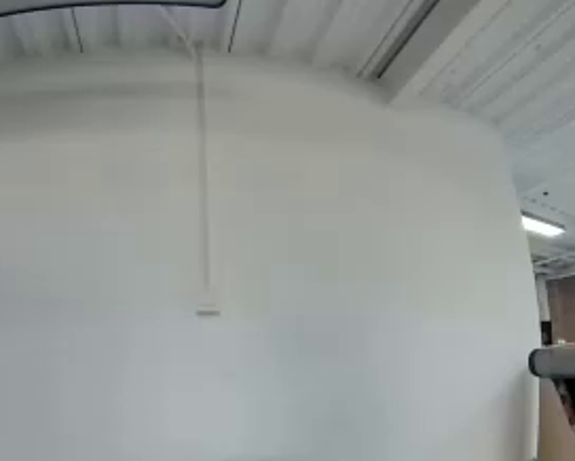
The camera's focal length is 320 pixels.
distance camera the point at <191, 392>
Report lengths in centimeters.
95.6 centimeters

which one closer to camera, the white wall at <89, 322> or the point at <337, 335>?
the white wall at <89, 322>

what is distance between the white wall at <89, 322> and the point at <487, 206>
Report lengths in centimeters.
217.9 centimeters

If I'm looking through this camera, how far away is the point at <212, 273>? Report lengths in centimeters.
114.9 centimeters

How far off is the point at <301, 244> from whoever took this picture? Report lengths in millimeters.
1325 millimeters

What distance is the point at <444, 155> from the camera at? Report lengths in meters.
1.903 meters

